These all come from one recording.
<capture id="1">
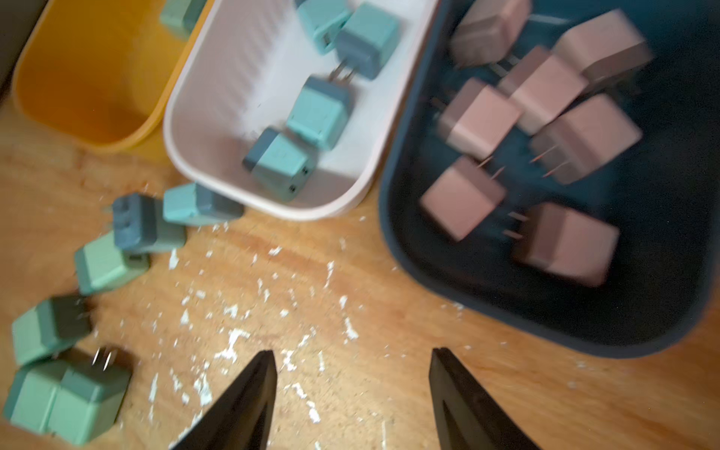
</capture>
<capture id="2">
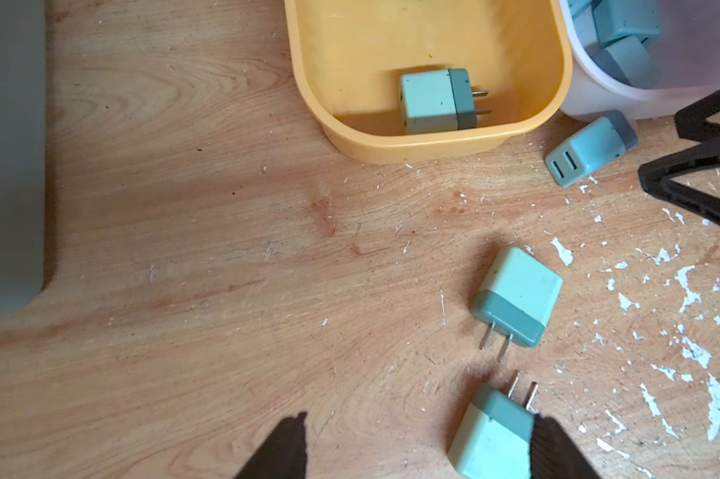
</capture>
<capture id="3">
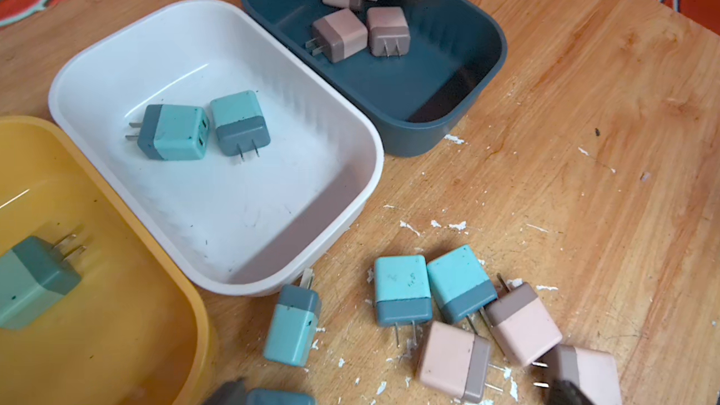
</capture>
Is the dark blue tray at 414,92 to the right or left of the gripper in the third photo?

right

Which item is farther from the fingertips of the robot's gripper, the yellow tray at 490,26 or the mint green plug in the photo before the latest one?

yellow tray

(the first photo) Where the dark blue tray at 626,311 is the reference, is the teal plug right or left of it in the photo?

left

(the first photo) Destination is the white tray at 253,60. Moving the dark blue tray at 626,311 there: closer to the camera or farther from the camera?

farther

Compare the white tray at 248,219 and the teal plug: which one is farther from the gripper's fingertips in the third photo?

teal plug

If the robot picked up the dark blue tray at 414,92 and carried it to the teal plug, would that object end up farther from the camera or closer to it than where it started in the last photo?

closer

